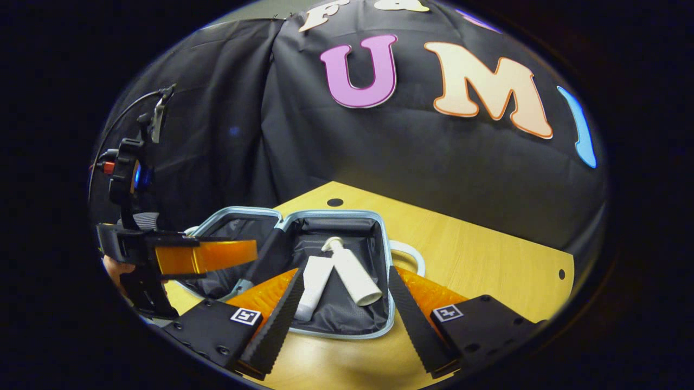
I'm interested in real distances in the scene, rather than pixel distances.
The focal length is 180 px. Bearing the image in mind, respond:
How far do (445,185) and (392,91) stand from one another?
36.4cm

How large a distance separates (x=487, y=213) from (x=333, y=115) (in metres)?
0.66

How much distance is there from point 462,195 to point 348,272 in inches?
16.16

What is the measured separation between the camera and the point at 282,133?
80.4cm

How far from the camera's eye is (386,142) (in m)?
0.52

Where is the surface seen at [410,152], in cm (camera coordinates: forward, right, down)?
(48.7, 19.2, -16.3)

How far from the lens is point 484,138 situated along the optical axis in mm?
330

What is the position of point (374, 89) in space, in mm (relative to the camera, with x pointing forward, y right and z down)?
(453, 87, -403)

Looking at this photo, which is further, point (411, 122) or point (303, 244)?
point (411, 122)

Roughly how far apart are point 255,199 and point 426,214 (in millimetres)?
862

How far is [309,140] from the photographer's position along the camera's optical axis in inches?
28.23

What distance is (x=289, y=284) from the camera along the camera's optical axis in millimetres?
111

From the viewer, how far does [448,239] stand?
0.41 m

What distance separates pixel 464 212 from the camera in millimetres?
458

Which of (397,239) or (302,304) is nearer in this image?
(302,304)

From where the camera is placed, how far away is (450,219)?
1.578 ft

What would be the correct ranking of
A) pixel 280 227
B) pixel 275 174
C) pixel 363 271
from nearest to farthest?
pixel 363 271 → pixel 280 227 → pixel 275 174
